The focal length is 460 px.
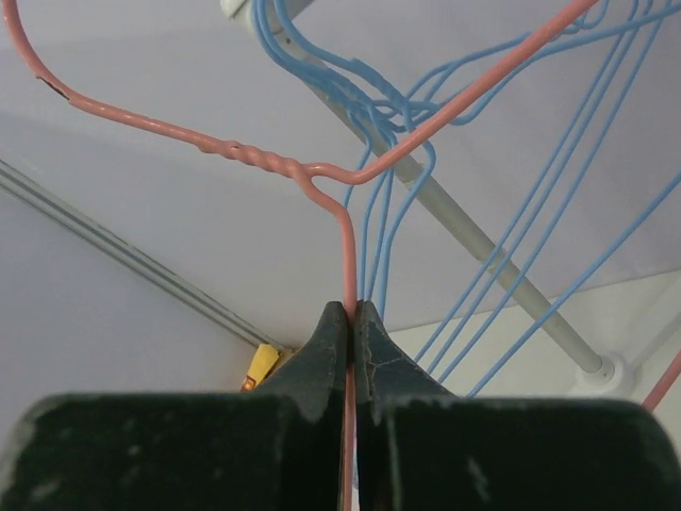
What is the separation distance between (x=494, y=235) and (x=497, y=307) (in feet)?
0.460

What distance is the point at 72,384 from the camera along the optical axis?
82.3cm

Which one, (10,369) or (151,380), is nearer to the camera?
(10,369)

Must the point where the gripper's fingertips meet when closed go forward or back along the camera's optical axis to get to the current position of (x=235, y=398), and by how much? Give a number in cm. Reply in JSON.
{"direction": "back", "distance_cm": 11.5}

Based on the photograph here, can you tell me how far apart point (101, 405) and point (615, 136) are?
52.6cm

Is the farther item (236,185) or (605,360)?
(236,185)

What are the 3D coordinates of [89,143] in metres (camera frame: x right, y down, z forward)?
(-0.388, -0.174, 0.723)

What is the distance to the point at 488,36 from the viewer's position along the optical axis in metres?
0.417

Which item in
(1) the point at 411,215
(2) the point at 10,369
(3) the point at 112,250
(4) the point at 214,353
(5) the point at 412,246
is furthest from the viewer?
(4) the point at 214,353

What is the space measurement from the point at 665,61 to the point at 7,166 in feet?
3.229

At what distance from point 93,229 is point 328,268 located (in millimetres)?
472

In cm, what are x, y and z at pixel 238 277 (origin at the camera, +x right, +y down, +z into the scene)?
(-19.8, 4.3, 90.8)

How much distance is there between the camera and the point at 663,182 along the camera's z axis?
47.1 cm

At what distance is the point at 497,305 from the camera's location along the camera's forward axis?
71.8cm

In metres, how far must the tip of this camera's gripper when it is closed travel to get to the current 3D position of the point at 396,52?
0.382

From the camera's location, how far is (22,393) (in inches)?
30.42

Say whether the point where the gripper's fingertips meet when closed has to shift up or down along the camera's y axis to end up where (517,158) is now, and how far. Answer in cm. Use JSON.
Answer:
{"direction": "up", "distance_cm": 12.6}

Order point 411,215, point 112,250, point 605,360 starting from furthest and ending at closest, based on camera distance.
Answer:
point 112,250 > point 411,215 > point 605,360

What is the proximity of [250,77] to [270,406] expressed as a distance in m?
0.555

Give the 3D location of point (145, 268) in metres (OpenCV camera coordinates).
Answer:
(-0.394, 0.027, 0.942)

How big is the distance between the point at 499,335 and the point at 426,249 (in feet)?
0.577

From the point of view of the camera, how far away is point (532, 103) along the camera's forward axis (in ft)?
1.484

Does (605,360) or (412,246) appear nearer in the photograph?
(605,360)

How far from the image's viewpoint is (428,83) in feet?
1.547

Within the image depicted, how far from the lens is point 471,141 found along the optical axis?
50.8 centimetres

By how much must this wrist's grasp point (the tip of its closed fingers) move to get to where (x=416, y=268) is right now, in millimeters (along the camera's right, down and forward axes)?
(116, 3, 566)

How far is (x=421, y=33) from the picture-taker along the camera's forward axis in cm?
43.5
